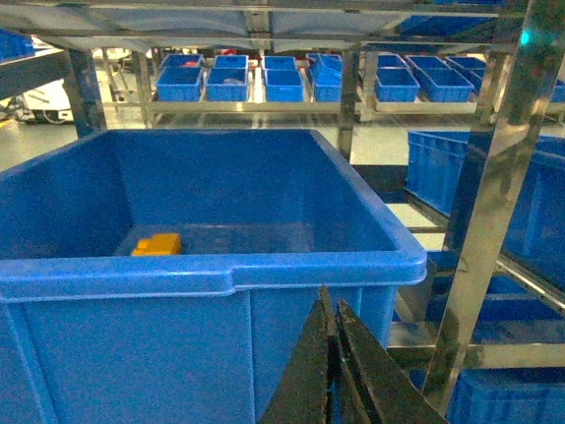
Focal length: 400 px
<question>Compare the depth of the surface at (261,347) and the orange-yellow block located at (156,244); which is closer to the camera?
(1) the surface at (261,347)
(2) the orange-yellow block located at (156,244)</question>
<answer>1</answer>
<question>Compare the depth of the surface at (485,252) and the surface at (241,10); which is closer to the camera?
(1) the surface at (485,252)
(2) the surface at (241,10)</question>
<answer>1</answer>
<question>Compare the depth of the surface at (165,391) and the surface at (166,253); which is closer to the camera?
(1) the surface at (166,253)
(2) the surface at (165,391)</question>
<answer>2</answer>
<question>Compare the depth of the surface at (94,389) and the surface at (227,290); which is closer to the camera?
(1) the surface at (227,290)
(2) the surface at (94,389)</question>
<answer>1</answer>
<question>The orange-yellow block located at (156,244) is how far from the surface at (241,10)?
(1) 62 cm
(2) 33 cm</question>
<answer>2</answer>
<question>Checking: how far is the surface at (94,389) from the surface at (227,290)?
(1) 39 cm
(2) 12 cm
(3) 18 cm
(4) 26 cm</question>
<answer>2</answer>
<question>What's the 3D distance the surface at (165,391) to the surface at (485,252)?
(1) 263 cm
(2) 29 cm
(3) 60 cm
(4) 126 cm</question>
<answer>2</answer>
